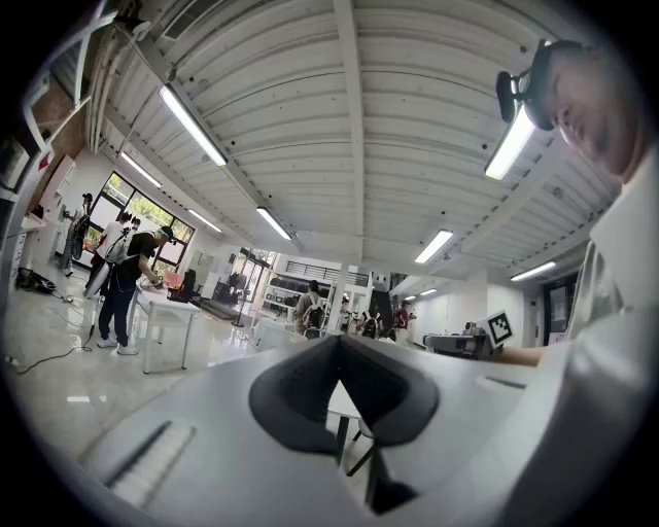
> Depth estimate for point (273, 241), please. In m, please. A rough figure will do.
5.1
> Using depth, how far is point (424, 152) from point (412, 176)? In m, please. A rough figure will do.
0.4
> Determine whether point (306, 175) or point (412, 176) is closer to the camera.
point (412, 176)
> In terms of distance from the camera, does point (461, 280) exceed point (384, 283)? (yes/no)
no
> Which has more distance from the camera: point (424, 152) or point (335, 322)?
point (335, 322)
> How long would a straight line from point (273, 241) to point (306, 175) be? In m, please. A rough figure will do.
3.5
